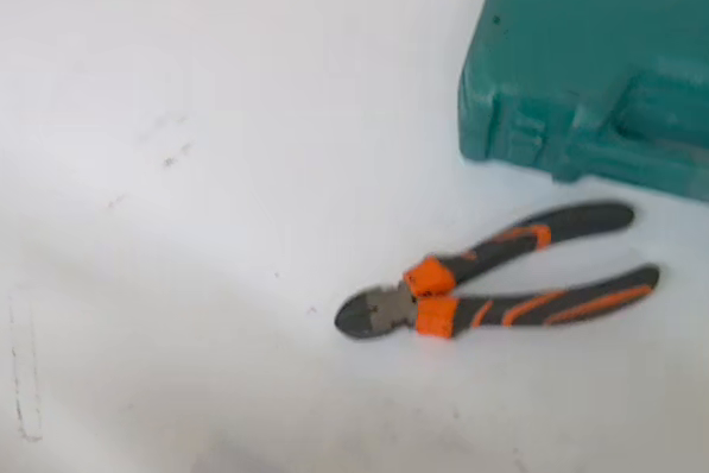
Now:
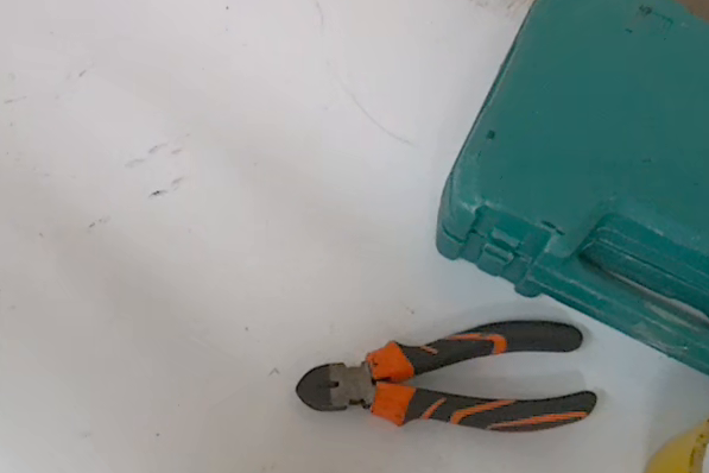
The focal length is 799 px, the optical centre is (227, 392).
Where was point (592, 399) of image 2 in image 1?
[654, 273]
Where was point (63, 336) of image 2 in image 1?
[94, 316]
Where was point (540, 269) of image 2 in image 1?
[574, 146]
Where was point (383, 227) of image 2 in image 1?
[405, 147]
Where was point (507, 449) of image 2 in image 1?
[571, 342]
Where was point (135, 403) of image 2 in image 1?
[174, 367]
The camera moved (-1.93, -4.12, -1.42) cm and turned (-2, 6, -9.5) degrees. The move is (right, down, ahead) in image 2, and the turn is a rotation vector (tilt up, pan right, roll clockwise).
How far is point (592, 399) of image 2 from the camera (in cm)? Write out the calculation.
Same point in image 1: (654, 273)
Lens distortion: small, but non-square pixels can throw off triangulation
Depth ≈ 42.7 cm
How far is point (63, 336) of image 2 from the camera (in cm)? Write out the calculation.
Same point in image 1: (94, 316)
Lens distortion: small
Corrected for the turn = (94, 316) rotated by (2, -6, 9.5) degrees = (23, 257)
Shift in y = 257 - 336 = -79 px
Pixels from centre = 257 - 392 = -135 px
Depth = (focal length * move down - pixels from centre * move ahead) / shift = (799 * (-4.12) - (-135) * (-1.42)) / (-79) = (-3291.88 - 191.7) / (-79) = -3483.58 / (-79) = 44.1 cm
